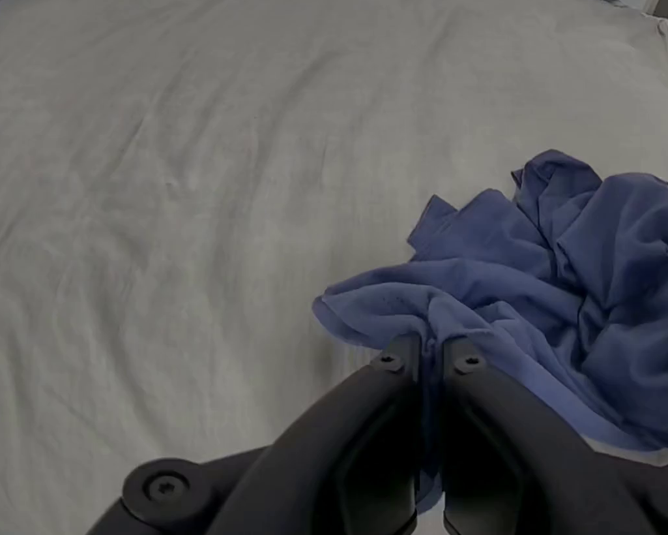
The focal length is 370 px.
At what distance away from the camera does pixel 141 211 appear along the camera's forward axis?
277 mm

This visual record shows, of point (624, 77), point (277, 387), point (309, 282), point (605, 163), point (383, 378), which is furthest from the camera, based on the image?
point (624, 77)

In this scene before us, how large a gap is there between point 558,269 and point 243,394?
0.218m

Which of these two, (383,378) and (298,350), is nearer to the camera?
(383,378)

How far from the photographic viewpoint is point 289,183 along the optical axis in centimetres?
29.2

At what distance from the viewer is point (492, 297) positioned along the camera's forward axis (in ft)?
0.689

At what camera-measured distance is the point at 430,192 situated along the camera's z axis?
28.8 cm

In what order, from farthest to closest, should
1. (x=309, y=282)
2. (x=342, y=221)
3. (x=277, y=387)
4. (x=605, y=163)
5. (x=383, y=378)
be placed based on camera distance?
(x=605, y=163) > (x=342, y=221) > (x=309, y=282) > (x=277, y=387) > (x=383, y=378)

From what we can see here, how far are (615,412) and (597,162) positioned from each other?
268 mm

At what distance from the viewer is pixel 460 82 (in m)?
0.364

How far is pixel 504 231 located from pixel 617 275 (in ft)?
0.291

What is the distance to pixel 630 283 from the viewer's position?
0.167 metres

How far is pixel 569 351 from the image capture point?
0.629ft

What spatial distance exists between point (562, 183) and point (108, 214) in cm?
38.2

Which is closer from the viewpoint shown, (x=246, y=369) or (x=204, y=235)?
(x=246, y=369)

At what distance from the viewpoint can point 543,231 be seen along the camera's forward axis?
9.51 inches

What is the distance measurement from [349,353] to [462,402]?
150 millimetres

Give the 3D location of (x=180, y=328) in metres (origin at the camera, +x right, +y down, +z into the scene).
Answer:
(-0.100, 0.043, 0.233)

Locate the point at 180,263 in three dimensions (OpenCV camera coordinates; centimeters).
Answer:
(-11.0, 0.1, 25.6)

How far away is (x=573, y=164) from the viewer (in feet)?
0.858

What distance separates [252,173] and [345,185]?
7.8 cm

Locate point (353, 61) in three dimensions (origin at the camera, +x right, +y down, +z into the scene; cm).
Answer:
(1.4, -23.5, 38.1)

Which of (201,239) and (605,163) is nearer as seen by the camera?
(201,239)
